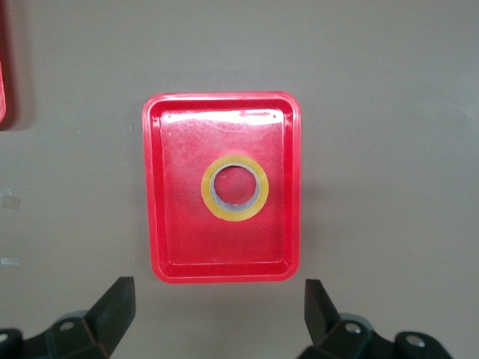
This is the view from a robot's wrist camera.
Q: Lit by the same flash from equal distance, which of the plain red tray at (191,130) or the tape would block less of the light?
A: The tape
Q: Should I tell someone to clear more table space for the tape than for the plain red tray at (191,130)?
A: No
